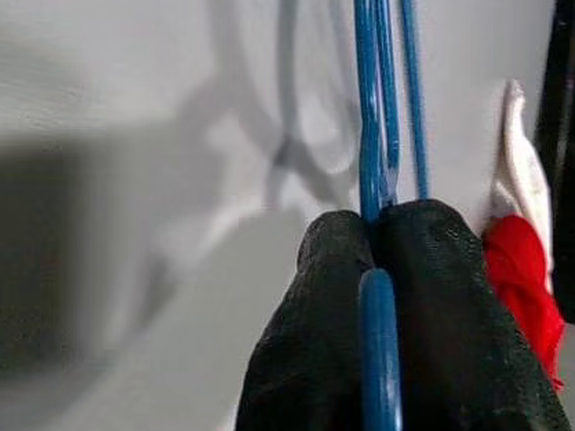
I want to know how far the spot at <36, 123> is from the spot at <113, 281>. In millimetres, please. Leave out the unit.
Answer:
30
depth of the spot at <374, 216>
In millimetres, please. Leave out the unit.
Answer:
100
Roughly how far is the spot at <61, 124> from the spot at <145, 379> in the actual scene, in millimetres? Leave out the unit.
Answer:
51
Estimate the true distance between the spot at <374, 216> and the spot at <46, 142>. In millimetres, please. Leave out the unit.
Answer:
54
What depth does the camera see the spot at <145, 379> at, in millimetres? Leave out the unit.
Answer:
109
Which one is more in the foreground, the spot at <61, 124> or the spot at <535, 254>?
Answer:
spot at <61, 124>
